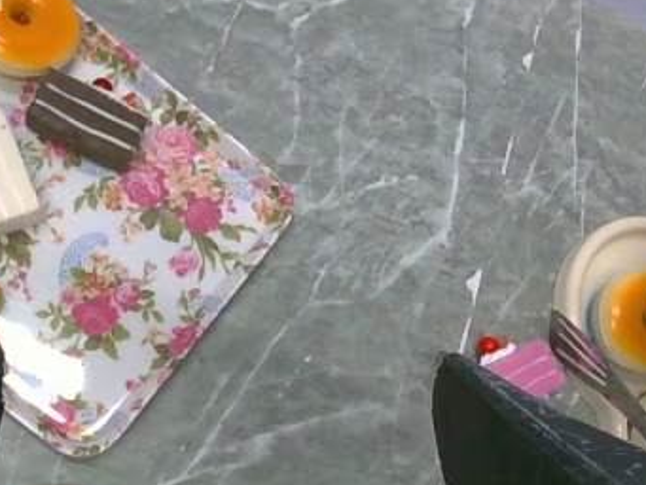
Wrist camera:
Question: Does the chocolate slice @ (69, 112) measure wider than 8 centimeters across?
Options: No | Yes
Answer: No

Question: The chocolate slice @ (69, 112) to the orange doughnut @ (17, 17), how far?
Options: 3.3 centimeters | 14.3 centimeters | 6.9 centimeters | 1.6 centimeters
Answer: 6.9 centimeters

